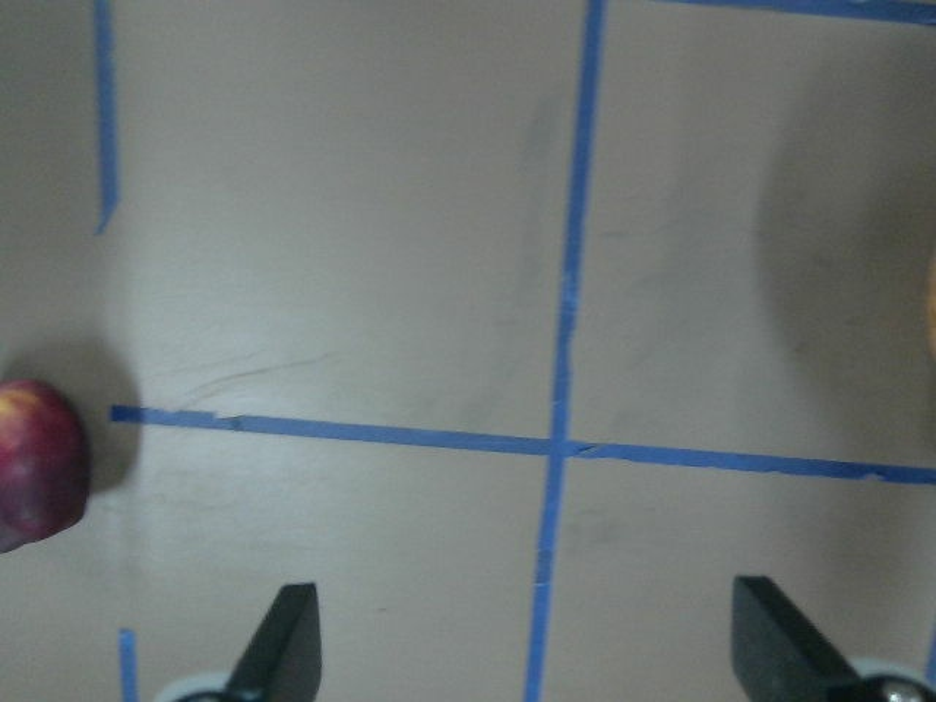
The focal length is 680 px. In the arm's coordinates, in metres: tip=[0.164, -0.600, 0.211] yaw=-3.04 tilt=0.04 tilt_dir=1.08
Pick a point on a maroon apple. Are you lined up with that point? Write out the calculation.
Maroon apple: pixel (44, 442)
Where the gripper would land: (502, 400)
Error right in the image ≈ -0.231 m
Error up in the image ≈ -0.010 m
Image right, in the arm's axes = (cos(yaw), sin(yaw)) = (cos(-3.04), sin(-3.04)) = (-0.995, -0.101)
Image up, in the arm's axes = (-sin(yaw), cos(yaw)) = (0.101, -0.995)
Move = error right × image right + error up × image up = -0.231 × (-0.995, -0.101) + (-0.010) × (0.101, -0.995) = (0.229, 0.033) m
Target = tip + move = (0.164, -0.600) + (0.229, 0.033) = (0.393, -0.567) m
Length of the move = √(0.229² + 0.033²) = 0.231 m
Lined up (within 0.02 m)? 0.231 ≥ 0.02, so no
